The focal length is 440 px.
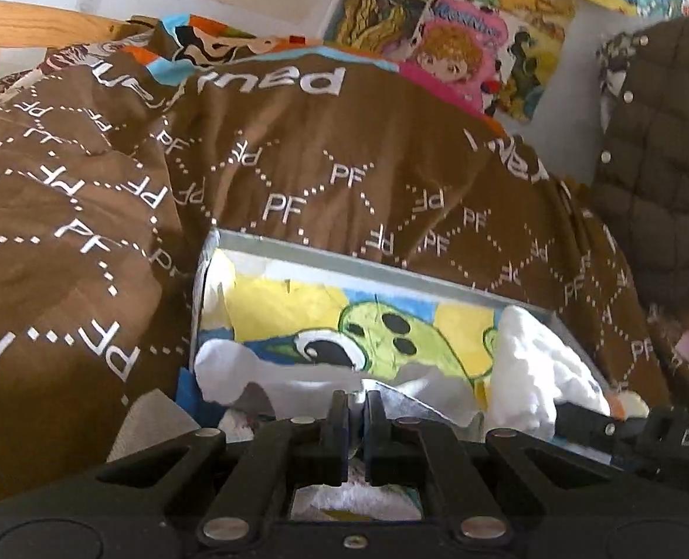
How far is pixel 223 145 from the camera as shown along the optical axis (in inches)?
14.81

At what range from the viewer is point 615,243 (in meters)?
0.616

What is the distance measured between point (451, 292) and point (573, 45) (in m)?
0.893

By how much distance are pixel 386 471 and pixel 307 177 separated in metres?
0.329

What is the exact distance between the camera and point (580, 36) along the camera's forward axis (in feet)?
2.793

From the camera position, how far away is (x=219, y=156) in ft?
1.200

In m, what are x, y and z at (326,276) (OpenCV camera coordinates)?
(-0.014, -0.002, 0.340)

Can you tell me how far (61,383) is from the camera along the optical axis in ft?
0.448

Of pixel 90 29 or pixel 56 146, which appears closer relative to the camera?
pixel 56 146

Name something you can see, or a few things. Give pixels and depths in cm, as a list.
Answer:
- brightly coloured drawing [380, 326]: 33.6 cm

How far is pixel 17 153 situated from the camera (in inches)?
8.89

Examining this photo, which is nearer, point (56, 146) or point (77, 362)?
point (77, 362)

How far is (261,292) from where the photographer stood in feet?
1.010

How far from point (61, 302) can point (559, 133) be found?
1103 mm

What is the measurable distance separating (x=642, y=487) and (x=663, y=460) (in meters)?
0.102

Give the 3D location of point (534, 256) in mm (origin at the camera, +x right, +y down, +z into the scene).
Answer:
(223, -28, 484)

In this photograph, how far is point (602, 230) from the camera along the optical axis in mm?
559

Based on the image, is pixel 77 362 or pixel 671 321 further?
pixel 671 321
